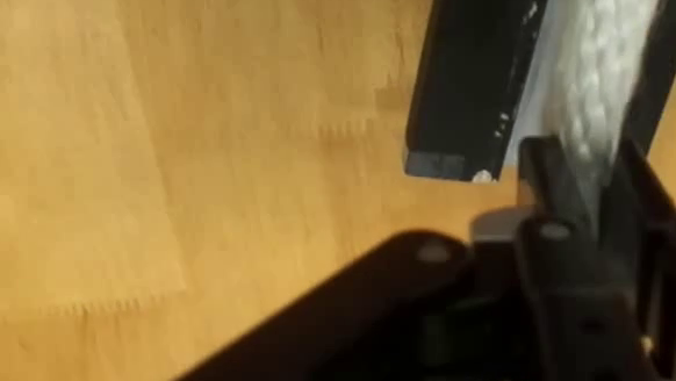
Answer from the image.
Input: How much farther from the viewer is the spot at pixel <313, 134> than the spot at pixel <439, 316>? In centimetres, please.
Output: 18.0 centimetres.
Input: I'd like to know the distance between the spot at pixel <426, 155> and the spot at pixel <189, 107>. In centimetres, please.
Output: 9.5 centimetres.
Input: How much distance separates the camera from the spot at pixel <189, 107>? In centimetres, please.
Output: 28.9 centimetres.
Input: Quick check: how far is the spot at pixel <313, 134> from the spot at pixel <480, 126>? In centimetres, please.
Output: 8.2 centimetres.
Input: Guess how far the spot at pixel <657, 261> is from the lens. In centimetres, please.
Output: 12.5 centimetres.
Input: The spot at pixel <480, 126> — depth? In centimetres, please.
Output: 22.7 centimetres.
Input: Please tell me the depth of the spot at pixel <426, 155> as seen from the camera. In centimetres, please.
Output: 23.2 centimetres.
